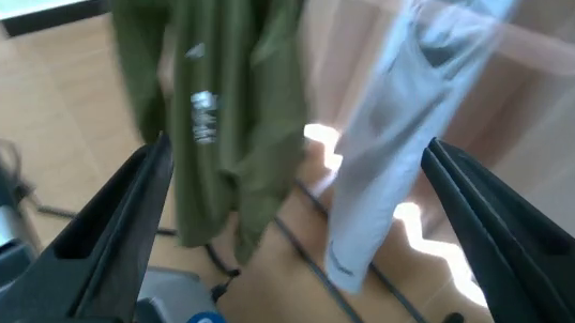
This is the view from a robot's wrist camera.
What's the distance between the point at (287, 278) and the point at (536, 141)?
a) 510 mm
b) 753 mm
b
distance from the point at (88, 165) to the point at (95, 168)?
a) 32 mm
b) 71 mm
a
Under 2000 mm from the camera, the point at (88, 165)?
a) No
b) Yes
b
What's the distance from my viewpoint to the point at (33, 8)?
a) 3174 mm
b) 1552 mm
b
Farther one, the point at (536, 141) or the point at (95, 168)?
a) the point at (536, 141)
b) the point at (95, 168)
b
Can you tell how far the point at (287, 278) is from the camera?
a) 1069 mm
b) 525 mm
a
